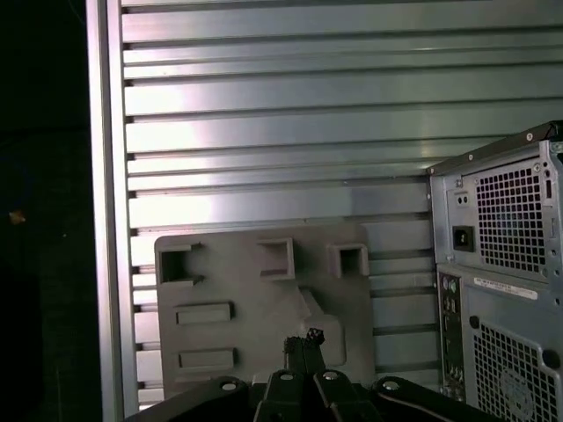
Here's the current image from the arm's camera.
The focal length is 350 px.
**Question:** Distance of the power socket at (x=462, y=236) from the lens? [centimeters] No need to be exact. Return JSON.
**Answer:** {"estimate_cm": 33}

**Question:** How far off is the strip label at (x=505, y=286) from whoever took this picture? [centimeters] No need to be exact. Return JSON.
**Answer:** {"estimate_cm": 25}

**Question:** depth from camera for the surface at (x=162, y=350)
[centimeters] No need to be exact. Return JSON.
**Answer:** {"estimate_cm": 35}

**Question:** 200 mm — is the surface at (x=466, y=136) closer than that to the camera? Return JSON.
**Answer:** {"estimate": false}

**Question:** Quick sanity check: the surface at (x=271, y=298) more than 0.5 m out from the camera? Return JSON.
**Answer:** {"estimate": false}

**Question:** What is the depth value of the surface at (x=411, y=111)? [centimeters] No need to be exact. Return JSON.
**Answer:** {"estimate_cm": 37}

